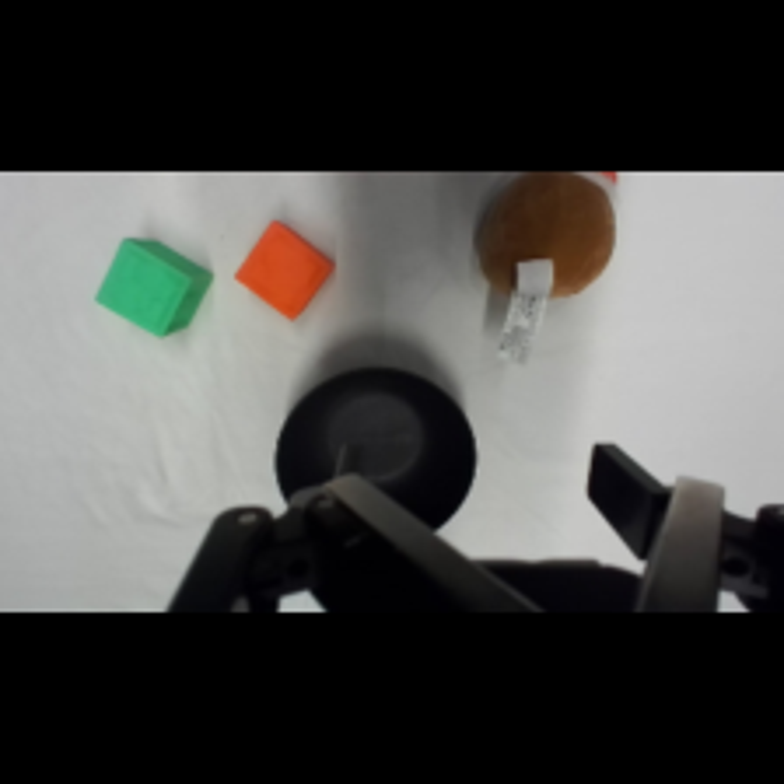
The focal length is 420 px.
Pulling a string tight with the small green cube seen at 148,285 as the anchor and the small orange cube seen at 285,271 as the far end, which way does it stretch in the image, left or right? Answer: Right
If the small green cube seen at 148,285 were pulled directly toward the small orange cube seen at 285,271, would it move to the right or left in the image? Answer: Right
